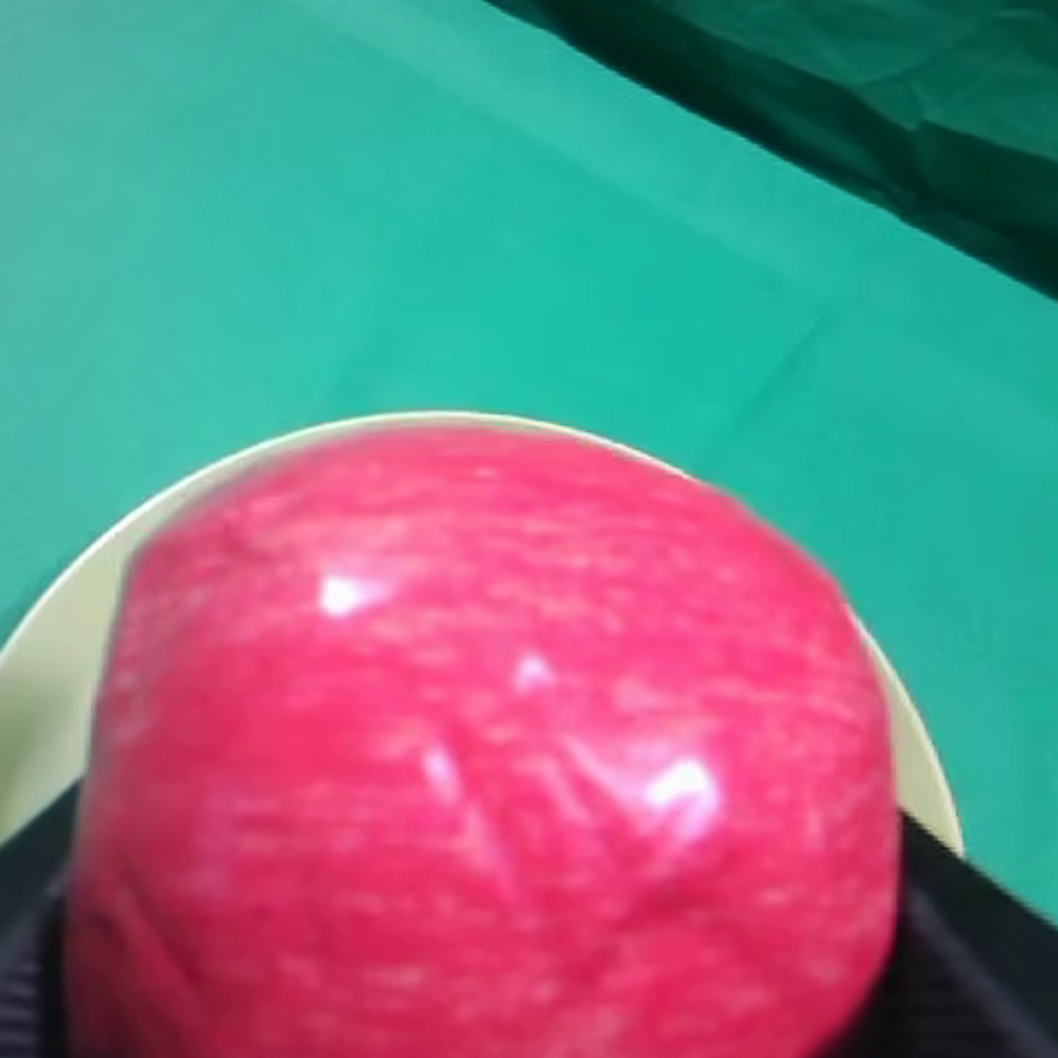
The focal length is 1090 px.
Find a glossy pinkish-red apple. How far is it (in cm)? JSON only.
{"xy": [493, 744], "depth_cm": 7.1}
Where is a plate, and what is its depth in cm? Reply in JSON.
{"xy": [18, 744], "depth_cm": 20.8}
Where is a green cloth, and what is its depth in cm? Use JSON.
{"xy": [87, 245], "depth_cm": 30.5}
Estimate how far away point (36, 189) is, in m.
0.317
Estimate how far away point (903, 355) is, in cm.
29.8
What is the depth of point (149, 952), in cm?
7.2
